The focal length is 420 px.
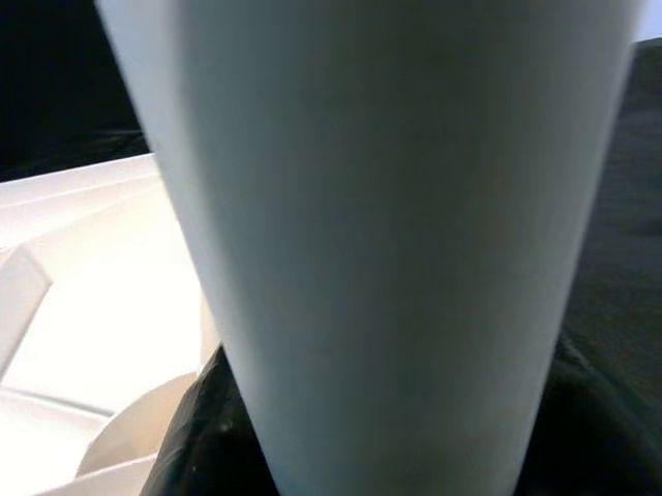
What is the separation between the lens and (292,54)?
0.040 m

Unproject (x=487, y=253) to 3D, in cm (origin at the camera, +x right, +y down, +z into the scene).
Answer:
(1.9, 0.1, 5.0)

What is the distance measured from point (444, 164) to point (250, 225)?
23mm

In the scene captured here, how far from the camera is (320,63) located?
0.040m

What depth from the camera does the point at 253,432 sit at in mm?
62

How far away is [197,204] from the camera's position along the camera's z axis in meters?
0.053

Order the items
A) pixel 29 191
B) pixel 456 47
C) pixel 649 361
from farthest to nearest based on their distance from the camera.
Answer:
pixel 29 191
pixel 649 361
pixel 456 47

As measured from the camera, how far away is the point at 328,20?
0.038 metres

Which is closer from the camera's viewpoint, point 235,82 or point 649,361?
point 235,82

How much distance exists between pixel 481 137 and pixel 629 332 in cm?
20.1

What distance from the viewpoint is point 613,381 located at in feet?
0.203

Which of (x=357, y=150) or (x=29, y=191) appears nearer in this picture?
(x=357, y=150)

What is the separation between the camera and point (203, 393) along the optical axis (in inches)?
2.53

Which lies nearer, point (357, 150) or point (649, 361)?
point (357, 150)

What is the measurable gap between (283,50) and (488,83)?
20mm

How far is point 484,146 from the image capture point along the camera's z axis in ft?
0.145

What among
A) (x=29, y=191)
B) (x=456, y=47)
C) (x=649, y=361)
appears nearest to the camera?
(x=456, y=47)

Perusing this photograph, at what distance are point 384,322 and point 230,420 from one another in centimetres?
2.8

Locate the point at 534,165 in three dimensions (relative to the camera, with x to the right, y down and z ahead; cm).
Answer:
(2.3, -0.9, 4.8)

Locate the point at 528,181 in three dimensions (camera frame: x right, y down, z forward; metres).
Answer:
(0.023, -0.007, 0.048)

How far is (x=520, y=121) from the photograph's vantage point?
4.5 centimetres
